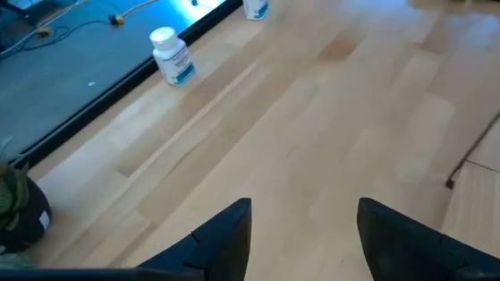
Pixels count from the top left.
Prompt: Check which is nearer my gripper tips — the small green potted plant seen at (x=18, y=211) or the white bottle seen at (x=171, y=55).
(A) the white bottle
(B) the small green potted plant
Response: (B)

Prompt: What's the range from the camera to the white cap seen at (x=163, y=37)?
(A) 44.6 cm
(B) 21.9 cm
(C) 15.4 cm
(D) 31.3 cm
Response: (A)

Prompt: How far must the arm move sideways so the gripper is aligned with the white cap seen at (x=163, y=37)?
(A) right: 18.4 cm
(B) left: 18.4 cm
Response: (B)

Prompt: Where does the white cap seen at (x=163, y=37) lie vertically with respect to the gripper's line of approach, according to the wrist camera?
(A) down: 8.8 cm
(B) up: 8.8 cm
Response: (B)

